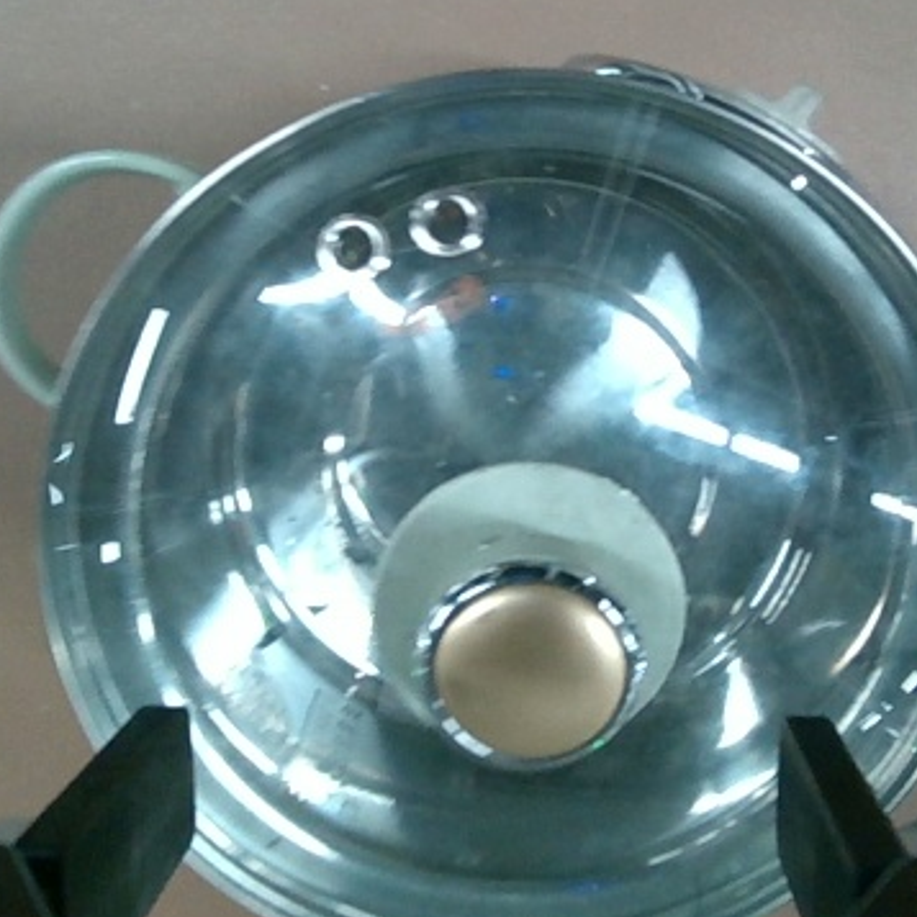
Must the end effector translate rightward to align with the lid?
yes

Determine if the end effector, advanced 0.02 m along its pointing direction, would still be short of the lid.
yes

